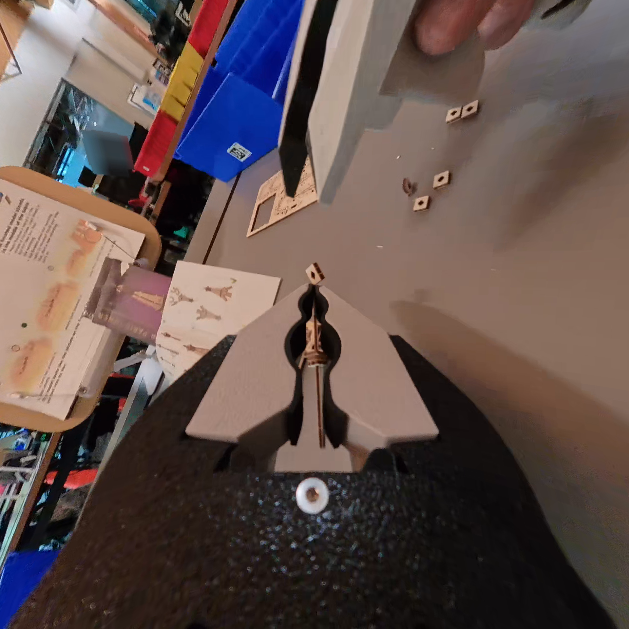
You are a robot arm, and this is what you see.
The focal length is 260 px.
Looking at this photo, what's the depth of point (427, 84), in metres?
0.093 m.
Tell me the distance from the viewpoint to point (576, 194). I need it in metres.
0.121 m.
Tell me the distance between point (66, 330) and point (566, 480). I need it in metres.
0.528 m.
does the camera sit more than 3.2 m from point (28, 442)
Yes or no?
No.
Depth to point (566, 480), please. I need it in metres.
0.097 m.
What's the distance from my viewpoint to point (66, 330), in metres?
0.377 m.
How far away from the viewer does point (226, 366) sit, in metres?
0.083 m.
